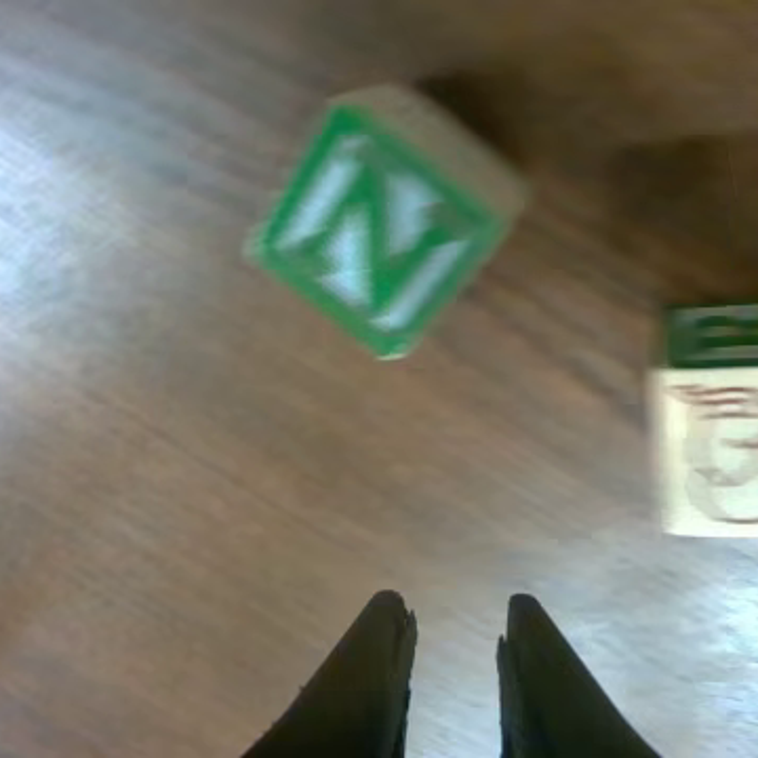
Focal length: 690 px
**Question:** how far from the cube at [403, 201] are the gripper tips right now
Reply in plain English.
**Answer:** Something like 6.1 cm.

